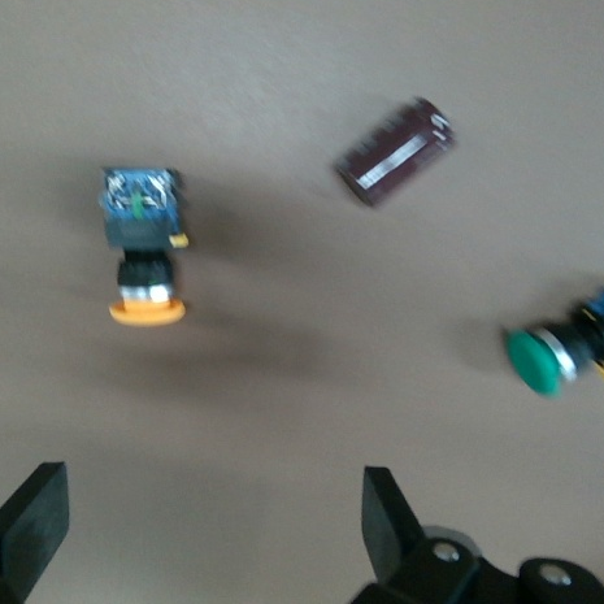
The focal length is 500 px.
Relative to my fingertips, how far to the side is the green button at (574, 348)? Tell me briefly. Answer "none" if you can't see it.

I'd say 0.185 metres right.

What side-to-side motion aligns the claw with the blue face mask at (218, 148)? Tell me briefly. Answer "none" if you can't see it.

none

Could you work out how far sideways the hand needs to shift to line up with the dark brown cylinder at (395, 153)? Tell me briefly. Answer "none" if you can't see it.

0.080 metres right, roughly.

